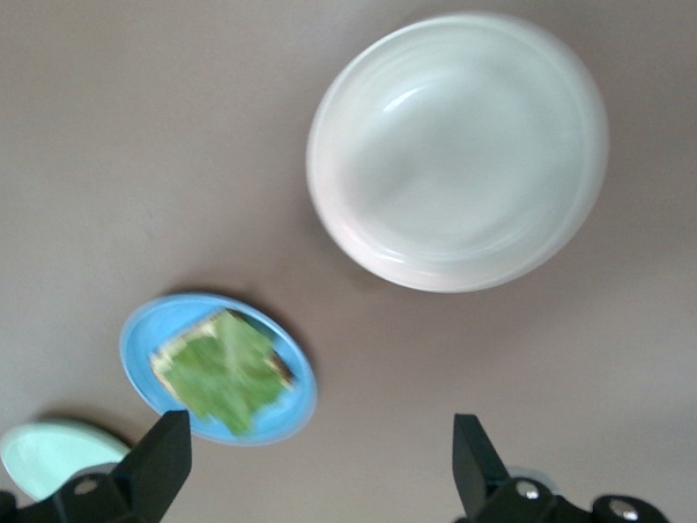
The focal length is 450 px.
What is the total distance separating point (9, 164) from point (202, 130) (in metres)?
0.188

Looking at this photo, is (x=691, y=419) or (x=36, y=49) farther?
(x=691, y=419)

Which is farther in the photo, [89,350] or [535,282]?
[89,350]

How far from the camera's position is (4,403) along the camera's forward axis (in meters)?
0.570

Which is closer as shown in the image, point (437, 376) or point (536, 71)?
point (536, 71)

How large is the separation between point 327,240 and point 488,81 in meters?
0.174

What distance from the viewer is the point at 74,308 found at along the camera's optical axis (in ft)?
1.534

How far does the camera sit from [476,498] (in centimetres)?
11.8

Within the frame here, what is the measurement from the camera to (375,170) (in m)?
0.338

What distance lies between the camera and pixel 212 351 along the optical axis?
435 mm

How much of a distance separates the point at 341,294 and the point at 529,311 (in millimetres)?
167

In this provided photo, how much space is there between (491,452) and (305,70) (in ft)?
0.910

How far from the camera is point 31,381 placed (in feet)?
1.772

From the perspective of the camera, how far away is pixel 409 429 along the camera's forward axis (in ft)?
1.597

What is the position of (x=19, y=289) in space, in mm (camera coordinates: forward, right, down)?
(466, -343, 29)

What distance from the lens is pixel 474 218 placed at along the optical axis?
1.139ft

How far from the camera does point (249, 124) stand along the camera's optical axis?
0.340 m

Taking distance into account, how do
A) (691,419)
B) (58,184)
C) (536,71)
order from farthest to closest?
(691,419) > (58,184) > (536,71)

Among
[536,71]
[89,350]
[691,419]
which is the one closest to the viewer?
[536,71]

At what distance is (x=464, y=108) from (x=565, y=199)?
99mm

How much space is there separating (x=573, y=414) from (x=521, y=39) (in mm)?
358

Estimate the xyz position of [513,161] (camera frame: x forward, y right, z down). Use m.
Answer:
(0.321, 0.120, -0.072)

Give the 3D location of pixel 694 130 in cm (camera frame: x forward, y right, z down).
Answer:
(29.7, 23.5, -8.9)
